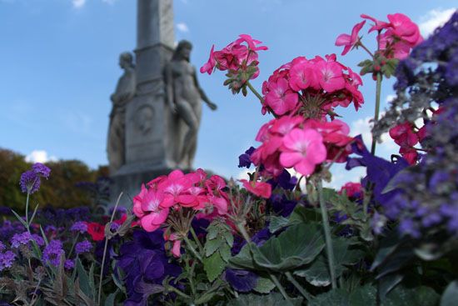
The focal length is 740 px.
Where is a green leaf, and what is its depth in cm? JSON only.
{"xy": [291, 248], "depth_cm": 74.1}
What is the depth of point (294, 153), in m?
0.69
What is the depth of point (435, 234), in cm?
66.7
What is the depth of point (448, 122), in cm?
66.4
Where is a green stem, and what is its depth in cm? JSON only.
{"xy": [327, 235], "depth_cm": 71.4}
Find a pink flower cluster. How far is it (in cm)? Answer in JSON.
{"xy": [311, 87], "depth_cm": 76.2}
